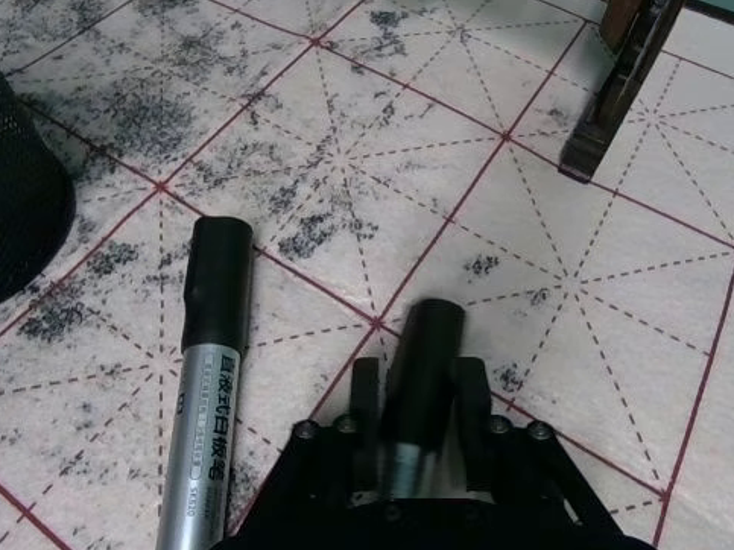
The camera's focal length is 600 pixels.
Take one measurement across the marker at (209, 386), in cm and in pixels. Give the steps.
Physical span ≈ 1.6 cm
Edge pixels: (180, 383), (237, 389)
Apparent span = √((237 - 180)² + (389 - 383)²) = 57 px
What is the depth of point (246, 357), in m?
0.189
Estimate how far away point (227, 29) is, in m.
0.283
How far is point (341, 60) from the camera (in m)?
0.272
